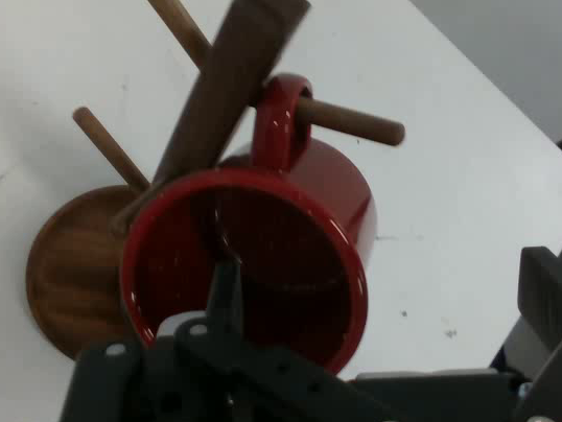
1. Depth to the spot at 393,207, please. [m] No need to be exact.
around 0.58 m
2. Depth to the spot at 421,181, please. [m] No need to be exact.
around 0.61 m
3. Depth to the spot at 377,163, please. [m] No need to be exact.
around 0.60 m
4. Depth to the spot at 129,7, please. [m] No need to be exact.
around 0.56 m
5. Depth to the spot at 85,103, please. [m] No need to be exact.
around 0.51 m
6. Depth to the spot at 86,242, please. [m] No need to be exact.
around 0.44 m
